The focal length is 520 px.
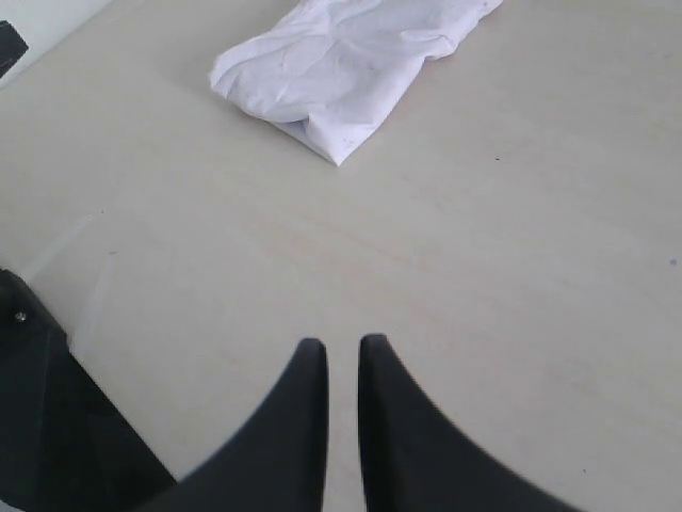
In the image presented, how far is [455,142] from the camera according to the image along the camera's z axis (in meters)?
0.517

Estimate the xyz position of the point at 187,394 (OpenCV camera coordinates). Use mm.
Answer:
(-127, 133, 440)

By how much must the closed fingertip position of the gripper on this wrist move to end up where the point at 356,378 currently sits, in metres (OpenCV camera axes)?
(0.012, 0.077, 0.288)

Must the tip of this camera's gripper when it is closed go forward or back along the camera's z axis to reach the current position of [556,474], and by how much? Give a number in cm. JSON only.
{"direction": "forward", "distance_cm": 21.7}

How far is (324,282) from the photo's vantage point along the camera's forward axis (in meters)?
0.465

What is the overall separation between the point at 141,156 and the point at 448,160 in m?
0.370

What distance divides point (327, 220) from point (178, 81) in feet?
1.142

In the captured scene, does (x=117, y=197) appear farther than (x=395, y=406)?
Yes

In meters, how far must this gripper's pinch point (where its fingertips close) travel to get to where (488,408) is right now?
0.283

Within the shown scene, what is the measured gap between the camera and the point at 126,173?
2.062 ft

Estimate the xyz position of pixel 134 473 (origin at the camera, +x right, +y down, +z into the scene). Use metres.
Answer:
(-0.160, 0.186, 0.415)

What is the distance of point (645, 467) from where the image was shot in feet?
1.068

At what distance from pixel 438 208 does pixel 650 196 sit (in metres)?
0.168

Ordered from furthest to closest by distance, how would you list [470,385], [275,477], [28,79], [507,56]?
1. [28,79]
2. [507,56]
3. [470,385]
4. [275,477]

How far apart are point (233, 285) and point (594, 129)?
14.14 inches

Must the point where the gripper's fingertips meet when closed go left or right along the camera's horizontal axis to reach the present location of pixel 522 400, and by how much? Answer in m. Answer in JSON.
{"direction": "right", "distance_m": 0.125}

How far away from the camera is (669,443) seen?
1.080 ft

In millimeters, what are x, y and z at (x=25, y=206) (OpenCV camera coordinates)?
(-382, -35, 645)

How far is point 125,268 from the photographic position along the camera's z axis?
21.29 inches

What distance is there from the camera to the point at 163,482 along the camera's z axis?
40.5 centimetres

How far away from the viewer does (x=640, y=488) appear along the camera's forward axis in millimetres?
320

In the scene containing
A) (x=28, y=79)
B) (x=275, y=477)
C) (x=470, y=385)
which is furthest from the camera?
(x=28, y=79)

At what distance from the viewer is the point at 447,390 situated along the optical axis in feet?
1.259

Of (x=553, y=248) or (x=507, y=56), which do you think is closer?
(x=553, y=248)

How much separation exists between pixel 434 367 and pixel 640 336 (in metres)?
0.144

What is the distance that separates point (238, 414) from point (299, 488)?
1.238 ft

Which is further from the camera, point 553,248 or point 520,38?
point 520,38
